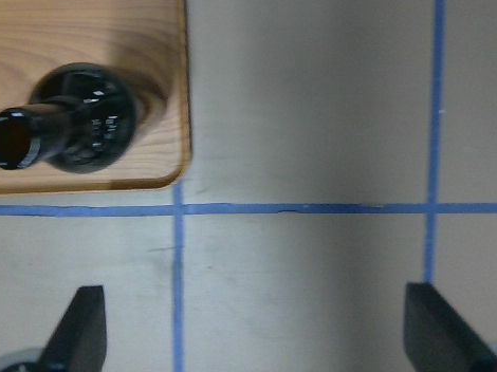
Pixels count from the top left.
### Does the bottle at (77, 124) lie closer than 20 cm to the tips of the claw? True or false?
true

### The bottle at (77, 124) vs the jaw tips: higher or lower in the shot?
higher

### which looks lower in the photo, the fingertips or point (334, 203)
the fingertips

